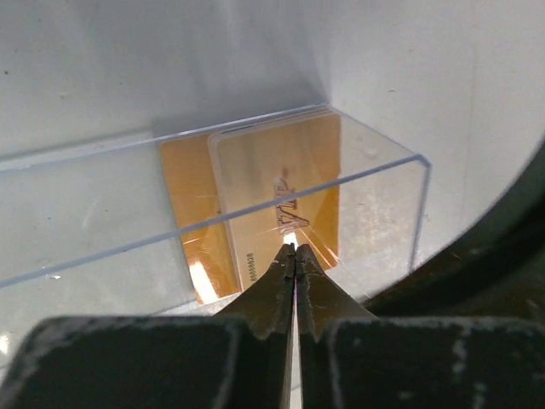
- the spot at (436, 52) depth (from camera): 17 cm
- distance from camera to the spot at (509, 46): 18 cm
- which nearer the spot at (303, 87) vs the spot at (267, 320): the spot at (267, 320)
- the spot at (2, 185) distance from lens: 13 cm
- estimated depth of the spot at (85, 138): 13 cm
